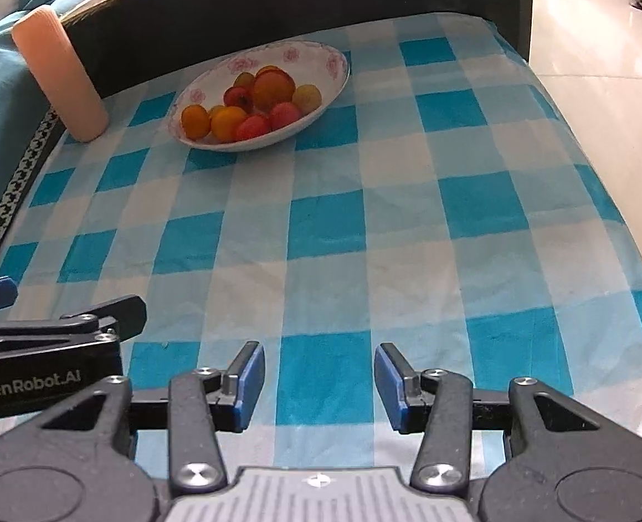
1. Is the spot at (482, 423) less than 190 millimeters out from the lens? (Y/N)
Y
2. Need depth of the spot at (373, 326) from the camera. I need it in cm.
24.2
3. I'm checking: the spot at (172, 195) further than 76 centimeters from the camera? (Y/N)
N
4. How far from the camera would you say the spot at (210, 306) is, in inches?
10.9
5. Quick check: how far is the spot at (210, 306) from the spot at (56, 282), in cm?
17.5
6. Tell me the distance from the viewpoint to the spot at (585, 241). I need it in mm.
234
